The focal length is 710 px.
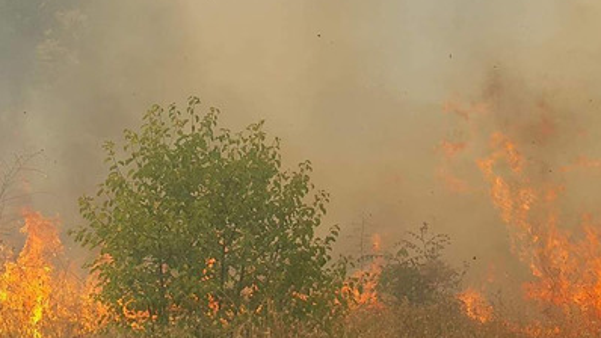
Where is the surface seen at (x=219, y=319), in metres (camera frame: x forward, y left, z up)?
(7.48, 0.72, -1.47)

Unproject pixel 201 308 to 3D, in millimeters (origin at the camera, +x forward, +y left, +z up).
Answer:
(7617, 910, -1386)

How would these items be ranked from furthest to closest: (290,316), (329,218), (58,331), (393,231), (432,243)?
(329,218) → (393,231) → (432,243) → (58,331) → (290,316)

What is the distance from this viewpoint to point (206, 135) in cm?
800

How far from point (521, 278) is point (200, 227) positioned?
41.2 feet

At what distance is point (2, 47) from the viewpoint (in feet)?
95.3

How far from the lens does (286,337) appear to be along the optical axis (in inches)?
288

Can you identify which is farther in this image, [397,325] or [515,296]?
[515,296]

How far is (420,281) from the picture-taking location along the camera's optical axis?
47.5 ft

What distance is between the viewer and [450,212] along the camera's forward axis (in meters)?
21.2

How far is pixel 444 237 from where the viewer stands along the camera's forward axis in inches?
615

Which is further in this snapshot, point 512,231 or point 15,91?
point 15,91

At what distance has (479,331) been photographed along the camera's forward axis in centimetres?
1103

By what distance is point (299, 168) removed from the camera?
8.16m

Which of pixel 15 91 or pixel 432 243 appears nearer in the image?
pixel 432 243

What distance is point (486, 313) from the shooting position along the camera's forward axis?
14.2m

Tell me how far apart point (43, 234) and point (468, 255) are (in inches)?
442

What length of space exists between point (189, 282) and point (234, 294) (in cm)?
48

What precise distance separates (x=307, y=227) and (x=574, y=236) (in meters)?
10.7

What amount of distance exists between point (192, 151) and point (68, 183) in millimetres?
20156

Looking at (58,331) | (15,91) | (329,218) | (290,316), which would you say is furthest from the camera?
(15,91)

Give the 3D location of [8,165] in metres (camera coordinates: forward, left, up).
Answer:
(26.19, 9.14, 0.19)

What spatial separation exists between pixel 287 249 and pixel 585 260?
10.4m
